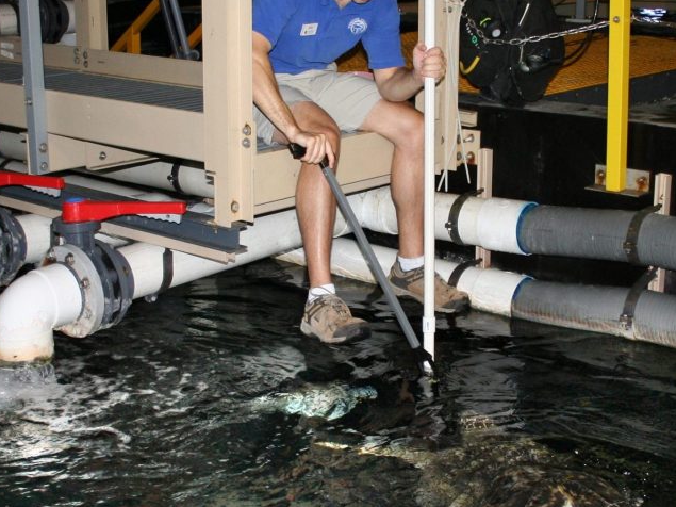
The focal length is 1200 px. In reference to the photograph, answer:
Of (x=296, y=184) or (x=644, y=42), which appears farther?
(x=644, y=42)

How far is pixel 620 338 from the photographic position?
195 inches

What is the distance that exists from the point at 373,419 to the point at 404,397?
0.23 meters

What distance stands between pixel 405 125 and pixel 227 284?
1414 mm

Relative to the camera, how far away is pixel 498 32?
5472 mm

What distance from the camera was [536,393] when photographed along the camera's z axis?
14.5ft

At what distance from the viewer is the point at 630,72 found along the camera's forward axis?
5.91 m

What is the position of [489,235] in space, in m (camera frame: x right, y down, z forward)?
(0.68, -0.08, 5.37)

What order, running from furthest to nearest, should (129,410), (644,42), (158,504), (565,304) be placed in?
(644,42)
(565,304)
(129,410)
(158,504)

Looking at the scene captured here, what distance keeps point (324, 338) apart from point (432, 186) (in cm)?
106

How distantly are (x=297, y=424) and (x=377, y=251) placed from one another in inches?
68.5

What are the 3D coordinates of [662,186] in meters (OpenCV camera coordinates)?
(1.38, -0.28, 5.06)

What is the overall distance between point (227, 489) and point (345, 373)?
1.08 metres

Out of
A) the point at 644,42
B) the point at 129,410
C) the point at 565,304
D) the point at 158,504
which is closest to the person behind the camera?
the point at 158,504

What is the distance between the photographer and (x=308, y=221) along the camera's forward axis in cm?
482

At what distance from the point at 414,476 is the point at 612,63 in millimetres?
2145

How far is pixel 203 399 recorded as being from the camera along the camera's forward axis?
14.4ft

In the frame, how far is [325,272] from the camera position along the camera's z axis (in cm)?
499

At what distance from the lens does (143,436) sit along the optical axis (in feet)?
13.4

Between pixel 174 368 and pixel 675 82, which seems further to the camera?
pixel 675 82

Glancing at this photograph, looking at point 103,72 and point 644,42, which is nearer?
point 103,72

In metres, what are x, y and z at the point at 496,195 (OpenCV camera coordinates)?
(0.76, -0.28, 5.71)

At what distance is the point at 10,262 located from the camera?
5.37m
